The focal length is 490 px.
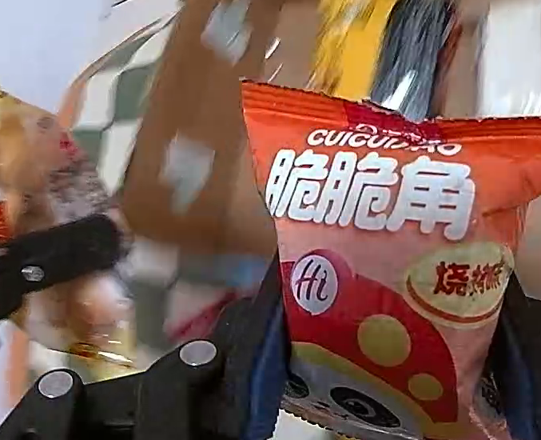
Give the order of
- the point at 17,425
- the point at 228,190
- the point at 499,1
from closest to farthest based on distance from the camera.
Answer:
the point at 17,425 → the point at 499,1 → the point at 228,190

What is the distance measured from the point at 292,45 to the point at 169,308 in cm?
28.0

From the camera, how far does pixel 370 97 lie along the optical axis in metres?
0.338

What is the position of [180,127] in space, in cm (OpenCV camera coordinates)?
(-7.3, -7.1, 38.5)

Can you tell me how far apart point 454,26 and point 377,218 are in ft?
1.018

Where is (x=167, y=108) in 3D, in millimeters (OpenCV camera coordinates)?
(-83, -83, 375)

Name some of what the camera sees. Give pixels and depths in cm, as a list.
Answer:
- orange snack bag [400,229]: 8.1 cm

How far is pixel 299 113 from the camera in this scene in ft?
0.307

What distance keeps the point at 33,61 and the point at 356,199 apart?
1.249 metres

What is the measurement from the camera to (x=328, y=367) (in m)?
0.097

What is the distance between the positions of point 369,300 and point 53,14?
130.2cm

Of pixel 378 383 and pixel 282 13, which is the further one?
pixel 282 13

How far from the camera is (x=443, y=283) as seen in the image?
80 millimetres

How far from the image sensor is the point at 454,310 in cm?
8.1

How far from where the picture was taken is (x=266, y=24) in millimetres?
440

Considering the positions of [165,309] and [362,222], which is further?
[165,309]

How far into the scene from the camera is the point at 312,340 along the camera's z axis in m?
0.095

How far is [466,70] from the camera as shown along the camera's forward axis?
0.335 meters
